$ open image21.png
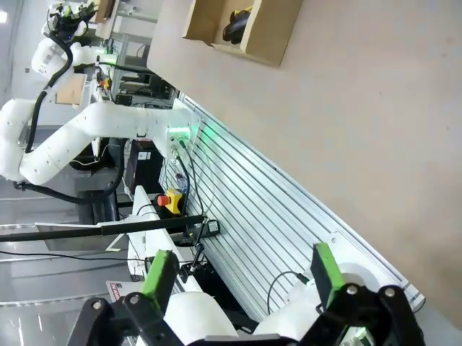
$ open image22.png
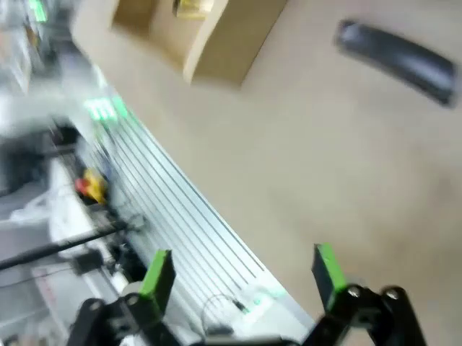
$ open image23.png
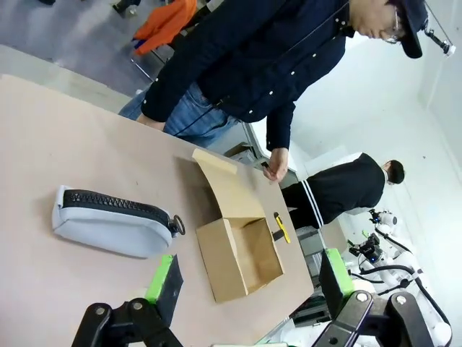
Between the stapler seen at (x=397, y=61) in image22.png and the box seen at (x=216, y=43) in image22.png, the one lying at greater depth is the box.
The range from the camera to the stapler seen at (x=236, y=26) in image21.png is 18 inches.
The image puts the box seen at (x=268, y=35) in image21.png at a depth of 15 inches.
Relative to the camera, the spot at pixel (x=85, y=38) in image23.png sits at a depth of 67 inches.
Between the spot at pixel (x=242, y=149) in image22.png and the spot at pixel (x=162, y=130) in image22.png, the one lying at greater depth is the spot at pixel (x=162, y=130) in image22.png.
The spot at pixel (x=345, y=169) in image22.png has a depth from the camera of 10 inches.
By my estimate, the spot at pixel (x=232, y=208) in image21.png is 30 inches from the camera.
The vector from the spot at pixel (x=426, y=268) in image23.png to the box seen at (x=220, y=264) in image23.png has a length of 128 inches.
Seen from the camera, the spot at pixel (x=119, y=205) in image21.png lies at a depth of 104 inches.
